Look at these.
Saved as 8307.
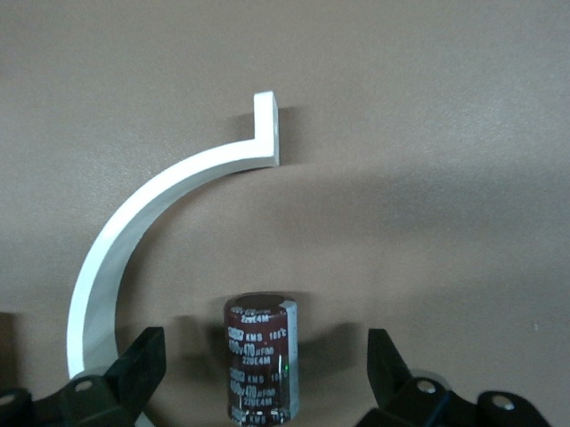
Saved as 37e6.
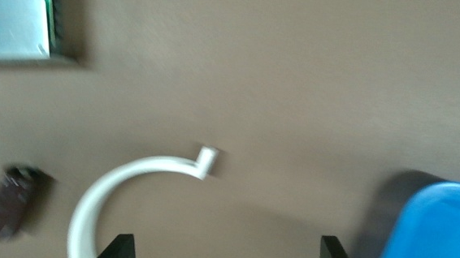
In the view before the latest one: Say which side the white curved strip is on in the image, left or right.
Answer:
left
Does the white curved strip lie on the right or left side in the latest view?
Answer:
left
